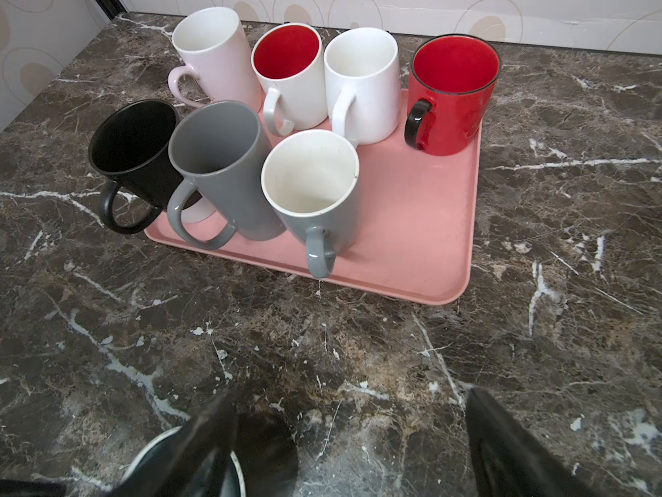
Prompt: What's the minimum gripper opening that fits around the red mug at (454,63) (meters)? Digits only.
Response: 0.082

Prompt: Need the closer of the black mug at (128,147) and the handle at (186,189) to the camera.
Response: handle

